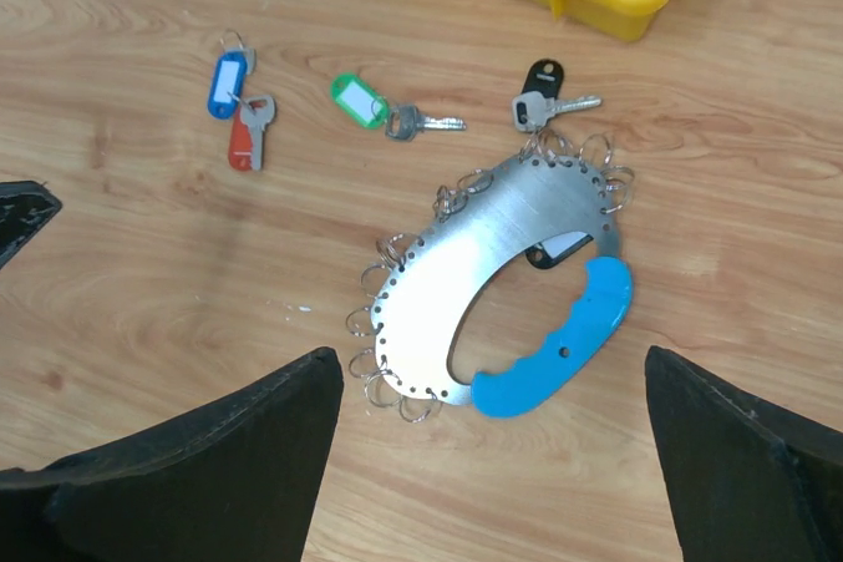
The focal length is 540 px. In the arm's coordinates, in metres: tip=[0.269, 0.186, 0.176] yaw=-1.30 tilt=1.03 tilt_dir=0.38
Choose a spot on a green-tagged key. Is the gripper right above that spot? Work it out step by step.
Green-tagged key: pixel (354, 96)
Spot straight below the gripper: (538, 367)
Gap right in the image ≈ -0.117 m
Gap up in the image ≈ 0.176 m
Image right, in the arm's axes = (cos(yaw), sin(yaw)) = (cos(-1.30), sin(-1.30)) = (0.267, -0.964)
Image up, in the arm's axes = (-sin(yaw), cos(yaw)) = (0.964, 0.267)
Move = gap right × image right + gap up × image up = -0.117 × (0.267, -0.964) + 0.176 × (0.964, 0.267) = (0.138, 0.160) m
Target = tip + move = (0.269, 0.186) + (0.138, 0.160) = (0.407, 0.346) m
Distance to move = √(0.138² + 0.160²) = 0.211 m
Lined up (within 0.02 m)? 0.211 ≥ 0.02, so no
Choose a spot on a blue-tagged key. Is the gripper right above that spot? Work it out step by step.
Blue-tagged key: pixel (233, 69)
Spot straight below the gripper: (538, 367)
Gap right in the image ≈ -0.207 m
Gap up in the image ≈ 0.206 m
Image right, in the arm's axes = (cos(yaw), sin(yaw)) = (cos(-1.30), sin(-1.30)) = (0.267, -0.964)
Image up, in the arm's axes = (-sin(yaw), cos(yaw)) = (0.964, 0.267)
Move = gap right × image right + gap up × image up = -0.207 × (0.267, -0.964) + 0.206 × (0.964, 0.267) = (0.143, 0.255) m
Target = tip + move = (0.269, 0.186) + (0.143, 0.255) = (0.412, 0.441) m
Distance to move = √(0.143² + 0.255²) = 0.292 m
Lined up (within 0.02 m)? 0.292 ≥ 0.02, so no
